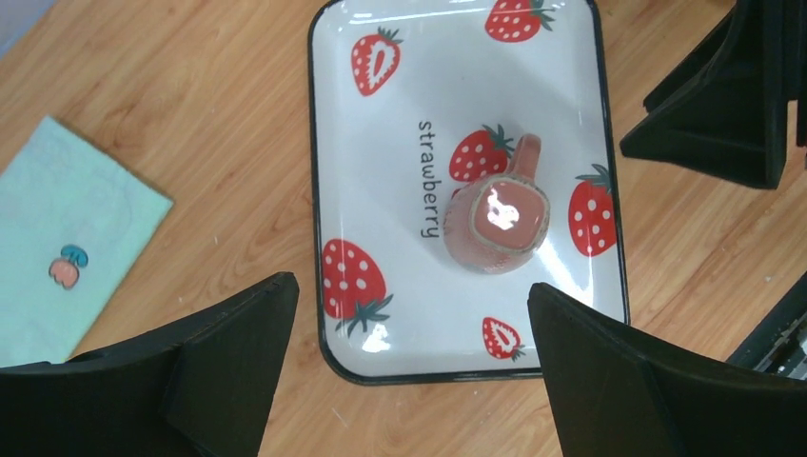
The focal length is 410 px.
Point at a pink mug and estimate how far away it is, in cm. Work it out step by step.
Location: (497, 214)
Edge pixels: (480, 179), (538, 247)
Size in the image = sqrt((538 - 480)^2 + (247 - 179)^2) = 89 px
True size ≈ 5.8 cm
Distance = focal length * true size / size in the image = 410 * 5.8 / 89 = 26.7 cm
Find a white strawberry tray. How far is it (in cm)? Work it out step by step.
Location: (441, 78)
Edge pixels: (314, 194), (615, 181)
Size in the image = sqrt((615 - 314)^2 + (194 - 181)^2) = 301 px
True size ≈ 26.6 cm
Distance = focal length * true size / size in the image = 410 * 26.6 / 301 = 36.2 cm
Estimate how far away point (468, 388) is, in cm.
36.4
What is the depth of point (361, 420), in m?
0.367
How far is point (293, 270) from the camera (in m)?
0.380
